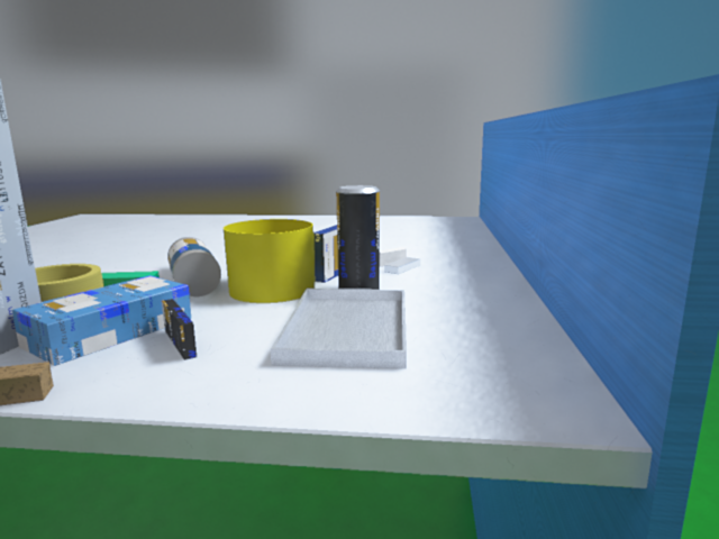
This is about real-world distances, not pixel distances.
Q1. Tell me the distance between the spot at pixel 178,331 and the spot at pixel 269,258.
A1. 162 mm

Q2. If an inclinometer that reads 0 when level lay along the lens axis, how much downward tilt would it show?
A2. 15°

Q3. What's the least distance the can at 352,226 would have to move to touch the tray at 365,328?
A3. 11 mm

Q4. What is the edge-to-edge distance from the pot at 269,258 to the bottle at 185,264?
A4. 7 mm

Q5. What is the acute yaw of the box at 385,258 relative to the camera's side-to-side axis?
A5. 35°

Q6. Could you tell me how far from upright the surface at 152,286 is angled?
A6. 90°

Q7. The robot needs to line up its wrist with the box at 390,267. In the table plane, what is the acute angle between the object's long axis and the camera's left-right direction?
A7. 53°

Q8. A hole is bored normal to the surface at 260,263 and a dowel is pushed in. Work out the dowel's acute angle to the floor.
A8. 1°

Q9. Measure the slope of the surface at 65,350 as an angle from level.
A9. 90°

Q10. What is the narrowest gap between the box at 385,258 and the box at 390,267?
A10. 7 mm

